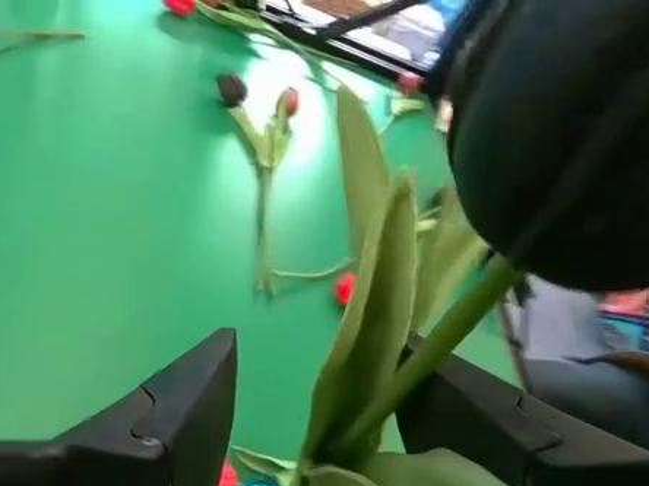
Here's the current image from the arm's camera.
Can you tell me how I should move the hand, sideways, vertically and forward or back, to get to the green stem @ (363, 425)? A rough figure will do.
Right: 1 centimetre / down: 1 centimetre / back: 2 centimetres.

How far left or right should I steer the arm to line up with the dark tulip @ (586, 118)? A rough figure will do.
Right: 3 centimetres.

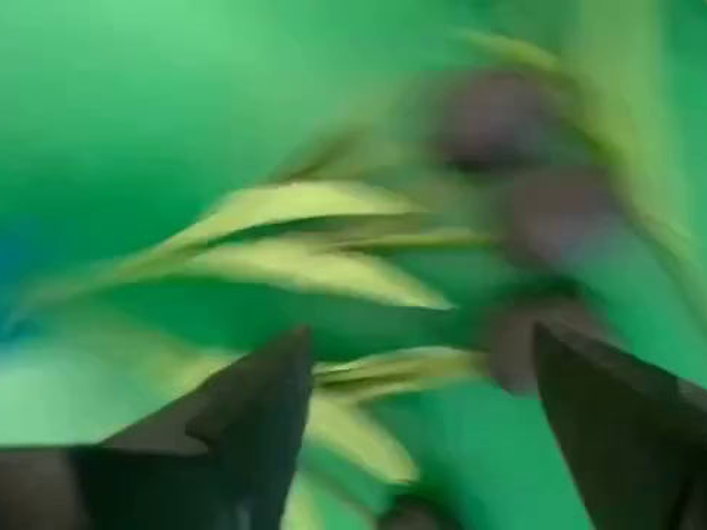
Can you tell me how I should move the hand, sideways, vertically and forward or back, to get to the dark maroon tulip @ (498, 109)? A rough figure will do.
Right: 4 centimetres / up: 5 centimetres / forward: 9 centimetres.

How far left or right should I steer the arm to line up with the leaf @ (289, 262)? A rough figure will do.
Left: 5 centimetres.

